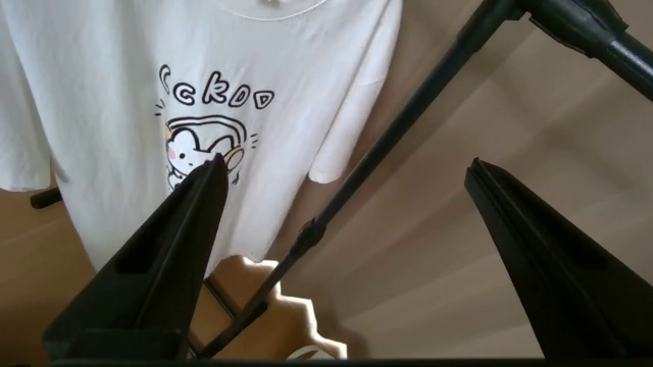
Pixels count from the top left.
What is the distance between the camera and the spot at pixel (601,234)?
[1] 12.7 inches
[2] 20.0 inches
[3] 8.0 inches
[4] 31.5 inches
2
Measure the spot at pixel (609,41) to the spot at pixel (623,40), straight line. Measure in inches.
0.3 inches
Tell me how far into the scene the spot at pixel (609,41) sits, measured from the camera.
[1] 16.8 inches
[2] 4.2 inches
[3] 8.4 inches
3
In this picture, how far from the camera is the spot at pixel (615,40)?
[1] 8.3 inches
[2] 3.0 inches
[3] 5.0 inches
[4] 13.8 inches
1
